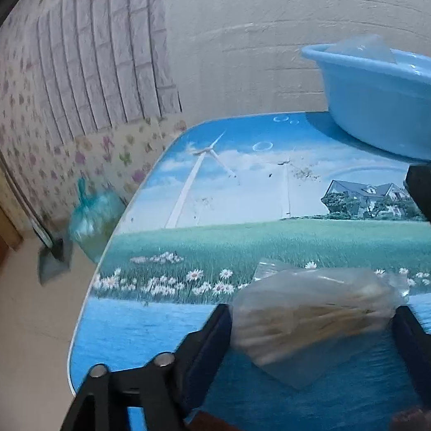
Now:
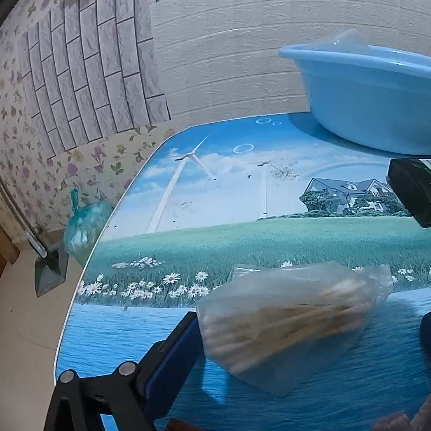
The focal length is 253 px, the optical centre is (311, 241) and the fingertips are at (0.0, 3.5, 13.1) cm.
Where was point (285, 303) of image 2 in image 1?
[317, 302]
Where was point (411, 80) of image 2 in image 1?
[429, 89]
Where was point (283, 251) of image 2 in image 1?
[307, 252]
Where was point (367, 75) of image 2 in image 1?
[387, 82]
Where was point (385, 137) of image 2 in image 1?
[402, 142]
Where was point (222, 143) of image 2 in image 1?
[240, 139]
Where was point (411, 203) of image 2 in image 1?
[427, 209]
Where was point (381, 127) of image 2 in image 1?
[398, 132]
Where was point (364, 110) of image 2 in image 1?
[384, 115]
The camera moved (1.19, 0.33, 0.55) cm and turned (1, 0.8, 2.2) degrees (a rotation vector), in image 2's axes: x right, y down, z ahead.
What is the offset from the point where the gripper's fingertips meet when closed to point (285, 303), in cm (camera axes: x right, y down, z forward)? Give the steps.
Match in image 1: (317, 302)
Lens distortion: small
Without the rotation = (317, 302) rotated by (-1, -0.8, -2.2) degrees = (316, 306)
Disparity in x = 316 − 285 = 31 px
Pixels from centre = 316 − 311 = 5 px
Depth = (focal length × move right − pixels from centre × move ahead) / disparity = (253 × 1.19 − 5 × 0.55) / 31 = (301.07 − 2.75) / 31 = 298.32 / 31 = 9.6 cm
Right of the camera = (x − centre x) × depth / focal length = (285 − 311) × 9.6 / 253 = -1.0 cm
Down from the camera = (y − centre y) × depth / focal length = (303 − 241) × 9.6 / 253 = 2.4 cm
From the fingertips = (right, down, depth) − fingertips = (-1.0, 2.4, 9.6) − (0.0, 3.5, 13.1) = (-1.0, -1.1, -3.5) cm
Would the fingertips close on that exact spot? no
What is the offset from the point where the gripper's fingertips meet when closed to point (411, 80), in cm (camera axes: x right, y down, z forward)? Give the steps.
Match in image 1: (429, 89)
Lens distortion: noticeable, but triangulation still works here
Without the rotation = (429, 89) rotated by (-1, -0.8, -2.2) degrees = (418, 92)
Disparity in y = 92 − 80 = 12 px
Pixels from centre = 92 − 241 = -149 px
Depth = (focal length × move down − pixels from centre × move ahead) / disparity = (253 × 0.33 − (-149) × 0.55) / 12 = (83.49 − (-81.95)) / 12 = 165.44 / 12 = 13.8 cm
Right of the camera ≈ 6.8 cm
Down from the camera ≈ -11.0 cm
From the fingertips = (right, down, depth) − fingertips = (6.8, -11.0, 13.8) − (0.0, 3.5, 13.1) = (6.8, -14.5, 0.7) cm
Would the fingertips close on that exact spot? no
